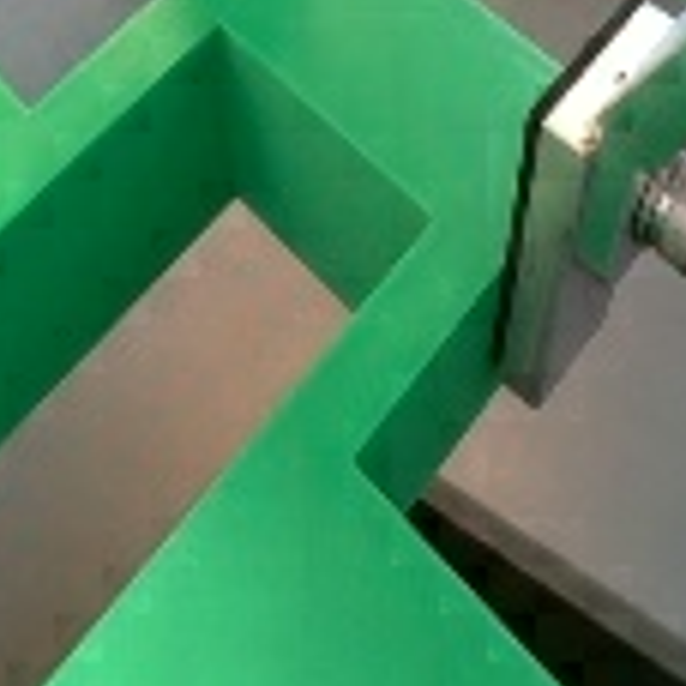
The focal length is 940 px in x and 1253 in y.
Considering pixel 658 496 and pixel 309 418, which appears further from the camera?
pixel 658 496

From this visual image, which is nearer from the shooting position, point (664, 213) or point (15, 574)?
point (664, 213)

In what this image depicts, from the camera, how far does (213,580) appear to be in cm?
11.2

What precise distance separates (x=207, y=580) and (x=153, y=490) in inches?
7.24

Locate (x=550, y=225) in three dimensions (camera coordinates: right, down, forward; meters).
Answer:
(0.026, -0.011, 0.121)

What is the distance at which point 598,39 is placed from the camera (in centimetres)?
12.2

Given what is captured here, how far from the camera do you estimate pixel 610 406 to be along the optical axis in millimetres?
297

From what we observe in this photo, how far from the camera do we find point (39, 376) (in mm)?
159

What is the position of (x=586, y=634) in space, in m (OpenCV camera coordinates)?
(0.052, 0.046, 0.198)

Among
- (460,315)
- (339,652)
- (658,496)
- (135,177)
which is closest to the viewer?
(339,652)

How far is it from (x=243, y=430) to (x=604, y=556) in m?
0.115

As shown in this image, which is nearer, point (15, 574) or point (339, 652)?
point (339, 652)

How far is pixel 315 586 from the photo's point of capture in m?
0.112

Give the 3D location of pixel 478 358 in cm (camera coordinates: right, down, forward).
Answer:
(2.0, 0.2, 13.7)

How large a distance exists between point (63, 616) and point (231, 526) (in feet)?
0.556

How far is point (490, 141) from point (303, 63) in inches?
1.21

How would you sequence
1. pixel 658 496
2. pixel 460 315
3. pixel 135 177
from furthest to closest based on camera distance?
pixel 658 496 > pixel 135 177 > pixel 460 315

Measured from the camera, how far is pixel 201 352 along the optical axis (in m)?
0.325

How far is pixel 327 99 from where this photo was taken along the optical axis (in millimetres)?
145

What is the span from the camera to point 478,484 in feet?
0.928

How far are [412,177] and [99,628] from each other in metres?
0.065

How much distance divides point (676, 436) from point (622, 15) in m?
0.184

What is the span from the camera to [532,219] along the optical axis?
0.400ft
